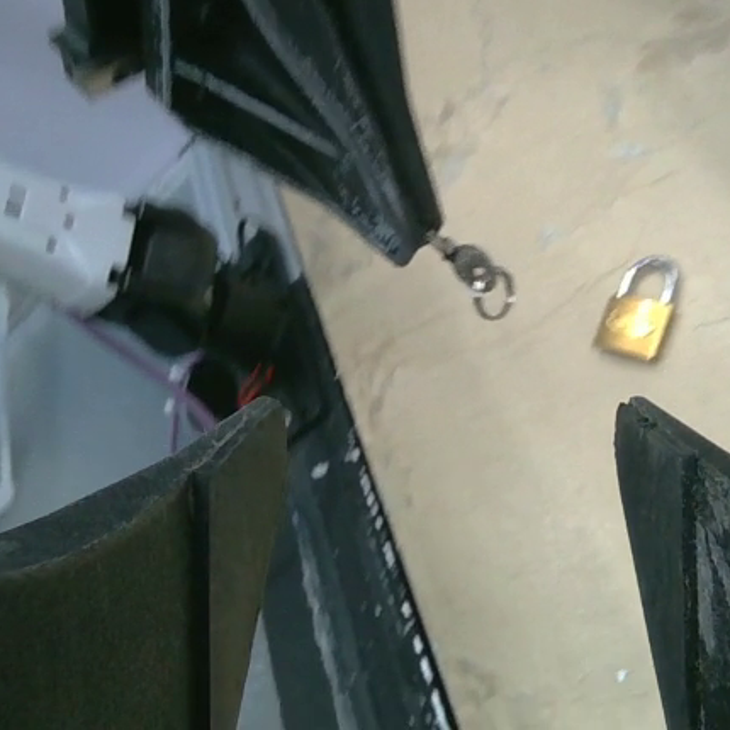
* **jaw tip to the brass padlock at (637, 314) distance:** 0.270 meters
